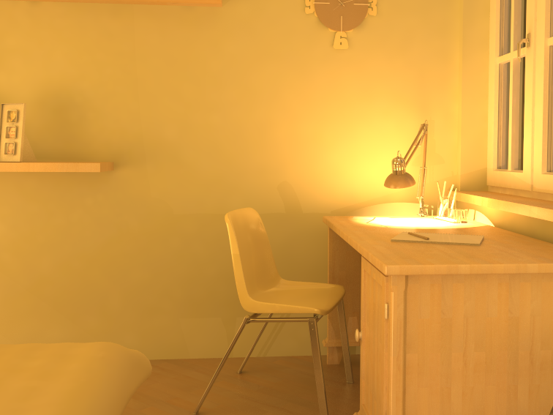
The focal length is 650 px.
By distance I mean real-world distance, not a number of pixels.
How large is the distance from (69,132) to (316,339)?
63.2 inches

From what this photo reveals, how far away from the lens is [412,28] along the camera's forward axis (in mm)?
3207

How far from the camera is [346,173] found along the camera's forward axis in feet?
10.7

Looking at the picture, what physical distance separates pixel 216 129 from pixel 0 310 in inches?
53.4

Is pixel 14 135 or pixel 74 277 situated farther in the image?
pixel 74 277

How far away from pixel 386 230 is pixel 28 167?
1.57 meters

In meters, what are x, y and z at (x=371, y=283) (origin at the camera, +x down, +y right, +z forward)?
(0.24, 0.30, 2.07)

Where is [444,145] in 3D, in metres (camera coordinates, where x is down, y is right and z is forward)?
(-0.32, 0.86, 3.27)

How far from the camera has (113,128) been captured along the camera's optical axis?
10.4ft

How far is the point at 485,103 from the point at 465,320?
1.69m

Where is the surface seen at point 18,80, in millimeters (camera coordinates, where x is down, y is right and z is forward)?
(-603, -1224, 3134)

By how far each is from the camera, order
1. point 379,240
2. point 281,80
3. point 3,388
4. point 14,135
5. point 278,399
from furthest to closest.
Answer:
1. point 281,80
2. point 14,135
3. point 278,399
4. point 379,240
5. point 3,388

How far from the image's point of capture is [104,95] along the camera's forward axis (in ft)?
10.4

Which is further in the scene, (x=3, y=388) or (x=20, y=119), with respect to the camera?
(x=20, y=119)

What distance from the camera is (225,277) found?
10.7 feet

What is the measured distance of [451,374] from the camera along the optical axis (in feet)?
6.07

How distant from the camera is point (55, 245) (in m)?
3.21

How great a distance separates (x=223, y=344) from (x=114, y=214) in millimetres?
840

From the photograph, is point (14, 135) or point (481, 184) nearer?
point (14, 135)

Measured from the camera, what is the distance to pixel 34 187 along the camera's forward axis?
3178mm

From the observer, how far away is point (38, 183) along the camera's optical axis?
10.4ft

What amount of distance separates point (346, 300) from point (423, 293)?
1.33 meters

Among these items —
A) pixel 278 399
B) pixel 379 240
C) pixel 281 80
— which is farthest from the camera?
pixel 281 80
